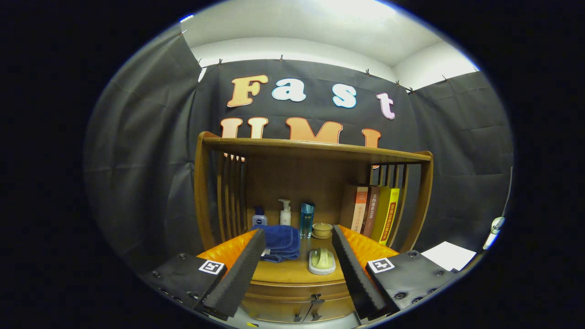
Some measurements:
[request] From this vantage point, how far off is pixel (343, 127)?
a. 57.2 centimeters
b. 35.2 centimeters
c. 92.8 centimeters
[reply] c. 92.8 centimeters
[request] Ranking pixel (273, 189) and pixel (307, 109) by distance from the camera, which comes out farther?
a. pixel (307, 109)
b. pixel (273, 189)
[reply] a. pixel (307, 109)
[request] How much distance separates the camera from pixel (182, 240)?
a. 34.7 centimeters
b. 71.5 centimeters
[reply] b. 71.5 centimeters
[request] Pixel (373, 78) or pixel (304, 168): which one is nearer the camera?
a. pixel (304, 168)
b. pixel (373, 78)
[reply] a. pixel (304, 168)
